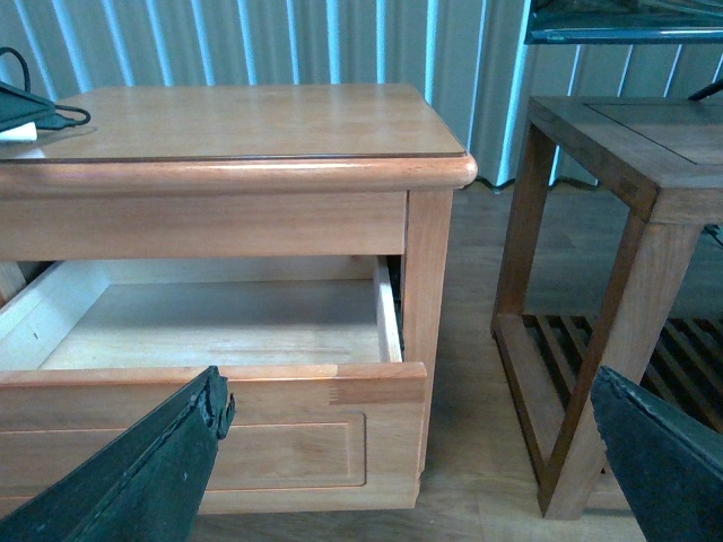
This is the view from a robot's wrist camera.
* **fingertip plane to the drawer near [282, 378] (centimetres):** 13
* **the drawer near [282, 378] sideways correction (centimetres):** left 6
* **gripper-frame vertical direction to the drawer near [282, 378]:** down
